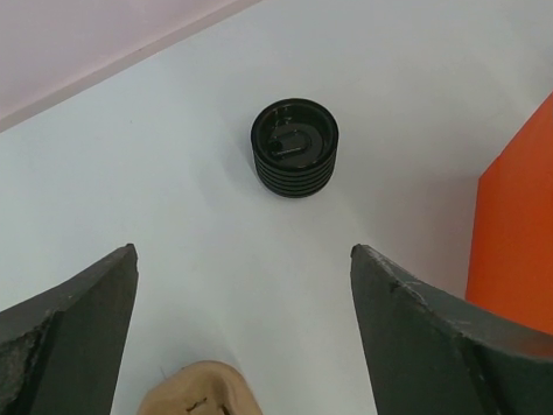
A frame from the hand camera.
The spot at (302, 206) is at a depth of 523 mm.
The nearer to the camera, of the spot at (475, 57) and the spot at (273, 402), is the spot at (273, 402).
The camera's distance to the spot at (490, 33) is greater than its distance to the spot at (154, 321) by 103 mm.
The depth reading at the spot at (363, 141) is 548 mm.
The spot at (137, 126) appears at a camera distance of 574 mm.
